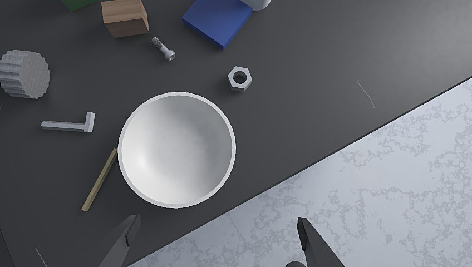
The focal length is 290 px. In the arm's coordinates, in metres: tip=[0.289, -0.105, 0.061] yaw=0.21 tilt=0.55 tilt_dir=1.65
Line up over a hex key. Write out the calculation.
Hex key: pixel (71, 125)
Going straight down, the gripper lands at: (219, 204)
Gap right in the image ~ -0.128 m
Gap up in the image ~ 0.063 m
Image right, in the arm's axes = (cos(yaw), sin(yaw)) = (cos(0.21), sin(0.21)) = (0.978, 0.208)
Image up, in the arm's axes = (-sin(yaw), cos(yaw)) = (-0.208, 0.978)
Move = gap right * image right + gap up * image up = -0.128 * (0.978, 0.208) + 0.063 * (-0.208, 0.978) = (-0.138, 0.035) m
New position = tip + move = (0.289, -0.105) + (-0.138, 0.035) = (0.151, -0.070) m
Distance to move = sqrt((-0.138)**2 + 0.035**2) = 0.142 m
Lined up to begin with (within 0.02 m)? 0.142 >= 0.02, so no
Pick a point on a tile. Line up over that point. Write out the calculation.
Tile: pixel (217, 19)
Going straight down, the gripper lands at: (219, 204)
Gap right in the image ~ -0.006 m
Gap up in the image ~ 0.167 m
Image right, in the arm's axes = (cos(yaw), sin(yaw)) = (cos(0.21), sin(0.21)) = (0.978, 0.208)
Image up, in the arm's axes = (-sin(yaw), cos(yaw)) = (-0.208, 0.978)
Move = gap right * image right + gap up * image up = -0.006 * (0.978, 0.208) + 0.167 * (-0.208, 0.978) = (-0.041, 0.162) m
New position = tip + move = (0.289, -0.105) + (-0.041, 0.162) = (0.248, 0.057) m
Distance to move = sqrt((-0.041)**2 + 0.162**2) = 0.167 m
Lined up to begin with (within 0.02 m)? 0.167 >= 0.02, so no
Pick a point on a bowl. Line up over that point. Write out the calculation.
Bowl: pixel (176, 149)
Going straight down, the gripper lands at: (219, 204)
Gap right in the image ~ -0.037 m
Gap up in the image ~ 0.045 m
Image right, in the arm's axes = (cos(yaw), sin(yaw)) = (cos(0.21), sin(0.21)) = (0.978, 0.208)
Image up, in the arm's axes = (-sin(yaw), cos(yaw)) = (-0.208, 0.978)
Move = gap right * image right + gap up * image up = -0.037 * (0.978, 0.208) + 0.045 * (-0.208, 0.978) = (-0.046, 0.036) m
New position = tip + move = (0.289, -0.105) + (-0.046, 0.036) = (0.243, -0.069) m
Distance to move = sqrt((-0.046)**2 + 0.036**2) = 0.058 m
Lined up to begin with (within 0.02 m)? 0.058 >= 0.02, so no
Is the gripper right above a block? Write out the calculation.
Block: pixel (124, 18)
Going straight down, the gripper lands at: (219, 204)
Gap right in the image ~ -0.085 m
Gap up in the image ~ 0.155 m
Image right, in the arm's axes = (cos(yaw), sin(yaw)) = (cos(0.21), sin(0.21)) = (0.978, 0.208)
Image up, in the arm's axes = (-sin(yaw), cos(yaw)) = (-0.208, 0.978)
Move = gap right * image right + gap up * image up = -0.085 * (0.978, 0.208) + 0.155 * (-0.208, 0.978) = (-0.115, 0.134) m
New position = tip + move = (0.289, -0.105) + (-0.115, 0.134) = (0.174, 0.029) m
Distance to move = sqrt((-0.115)**2 + 0.134**2) = 0.177 m
Lined up (within 0.02 m)? 0.177 >= 0.02, so no
